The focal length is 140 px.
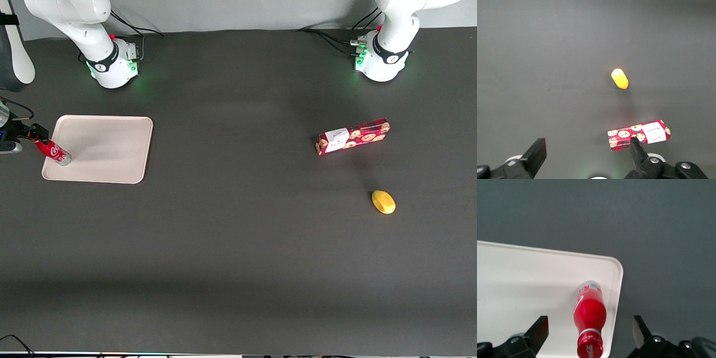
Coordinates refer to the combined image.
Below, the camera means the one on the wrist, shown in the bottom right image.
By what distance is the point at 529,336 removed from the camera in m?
0.108

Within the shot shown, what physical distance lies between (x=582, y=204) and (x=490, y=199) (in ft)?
0.552

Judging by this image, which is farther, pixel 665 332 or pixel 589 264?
pixel 665 332

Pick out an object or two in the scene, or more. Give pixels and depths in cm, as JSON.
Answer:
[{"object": "tray", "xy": [522, 287], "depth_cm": 29.6}]

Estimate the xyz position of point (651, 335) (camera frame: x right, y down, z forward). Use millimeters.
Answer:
(38, 47, 101)

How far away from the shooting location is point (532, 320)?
31.0cm

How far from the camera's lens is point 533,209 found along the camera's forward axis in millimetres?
273

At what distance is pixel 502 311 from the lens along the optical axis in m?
0.301

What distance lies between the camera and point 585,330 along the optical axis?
0.519ft

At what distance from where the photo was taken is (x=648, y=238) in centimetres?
30.1

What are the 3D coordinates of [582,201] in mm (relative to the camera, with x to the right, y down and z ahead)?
(-30, -130, 278)

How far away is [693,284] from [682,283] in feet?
0.090

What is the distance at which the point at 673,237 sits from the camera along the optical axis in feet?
0.998

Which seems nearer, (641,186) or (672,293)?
(641,186)

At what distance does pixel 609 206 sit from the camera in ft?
0.930

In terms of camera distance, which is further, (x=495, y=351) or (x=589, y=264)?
(x=589, y=264)

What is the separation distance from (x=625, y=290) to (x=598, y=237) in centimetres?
12.8

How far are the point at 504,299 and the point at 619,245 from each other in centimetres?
26.5
